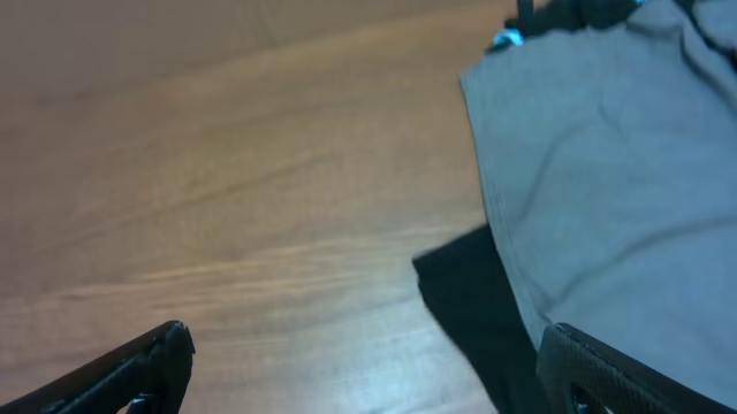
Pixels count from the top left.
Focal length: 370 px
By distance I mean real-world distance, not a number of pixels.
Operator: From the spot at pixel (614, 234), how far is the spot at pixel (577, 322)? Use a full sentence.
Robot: The spot at pixel (614, 234) and the spot at pixel (577, 322) sit about 0.090m from each other.
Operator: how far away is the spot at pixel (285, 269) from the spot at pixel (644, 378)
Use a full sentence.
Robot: Taking depth into account, the spot at pixel (644, 378) and the spot at pixel (285, 269) are 0.349m apart.
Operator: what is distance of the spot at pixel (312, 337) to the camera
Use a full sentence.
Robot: The estimated depth of the spot at pixel (312, 337) from the camera is 0.344m.
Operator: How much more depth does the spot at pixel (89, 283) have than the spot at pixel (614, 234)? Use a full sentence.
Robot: Relative to the camera, the spot at pixel (89, 283) is deeper than the spot at pixel (614, 234) by 0.100m.
